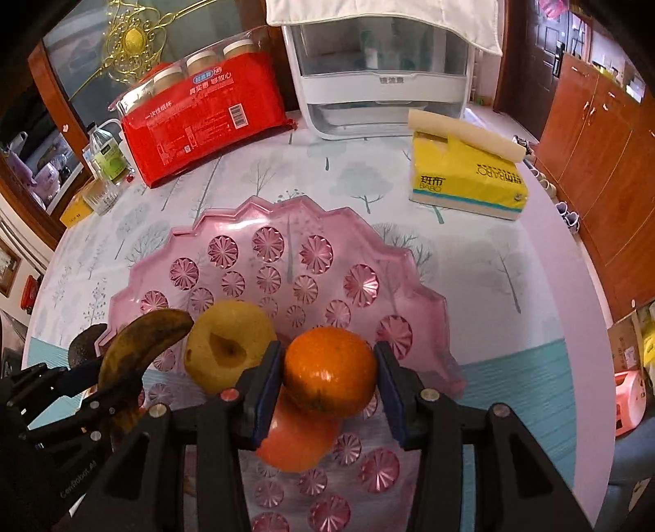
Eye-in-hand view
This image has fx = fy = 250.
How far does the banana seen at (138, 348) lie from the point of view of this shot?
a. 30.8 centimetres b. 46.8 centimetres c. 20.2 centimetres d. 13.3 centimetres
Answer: d.
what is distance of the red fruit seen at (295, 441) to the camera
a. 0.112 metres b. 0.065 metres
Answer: a.
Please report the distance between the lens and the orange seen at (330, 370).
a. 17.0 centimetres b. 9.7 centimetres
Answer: b.
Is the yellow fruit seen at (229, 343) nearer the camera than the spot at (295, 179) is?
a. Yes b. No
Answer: a.
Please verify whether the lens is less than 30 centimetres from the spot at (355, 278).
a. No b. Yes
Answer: b.
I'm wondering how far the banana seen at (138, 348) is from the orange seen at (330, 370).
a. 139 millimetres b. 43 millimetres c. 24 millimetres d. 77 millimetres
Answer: a.
